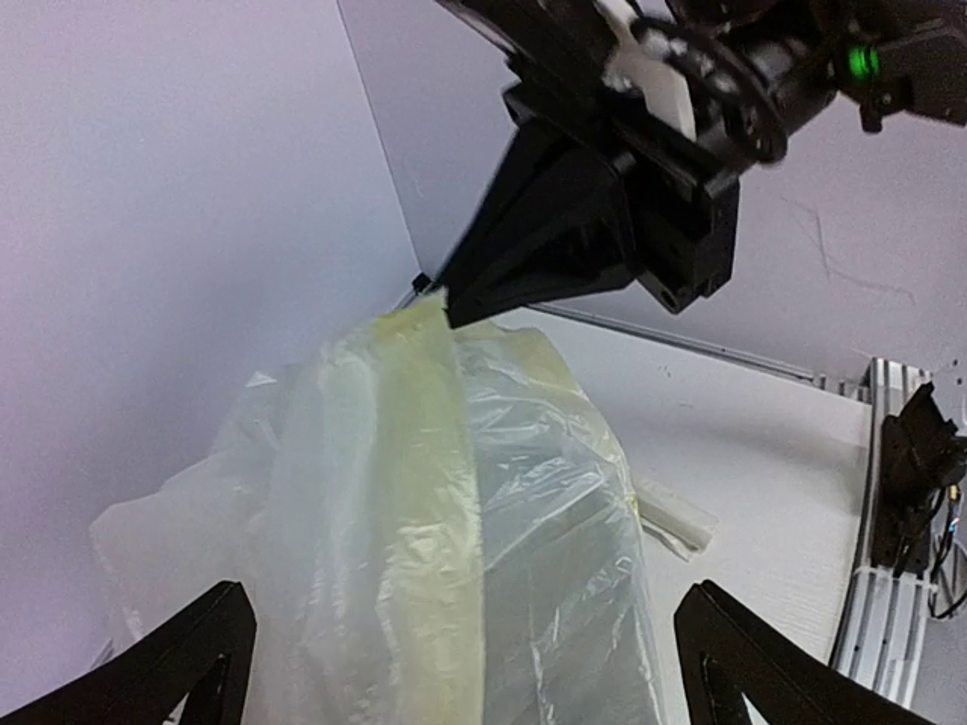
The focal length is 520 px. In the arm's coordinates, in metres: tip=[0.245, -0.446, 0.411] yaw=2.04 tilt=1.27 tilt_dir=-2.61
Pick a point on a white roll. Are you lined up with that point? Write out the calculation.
White roll: at (677, 521)
Where the gripper would land, going straight down: below the image
Error right in the image ~ 0.145 m
Error up in the image ~ 0.199 m
Image right, in the arm's axes = (cos(yaw), sin(yaw)) = (cos(2.04), sin(2.04)) = (-0.452, 0.892)
Image up, in the arm's axes = (-sin(yaw), cos(yaw)) = (-0.892, -0.452)
Move = error right * image right + error up * image up = 0.145 * (-0.452, 0.892) + 0.199 * (-0.892, -0.452) = (-0.243, 0.039) m
Goal = tip + move = (0.245, -0.446) + (-0.243, 0.039) = (0.002, -0.407) m
Length of the move = sqrt((-0.243)**2 + 0.039**2) = 0.246 m
Lined up (within 0.02 m)? 0.246 >= 0.02, so no
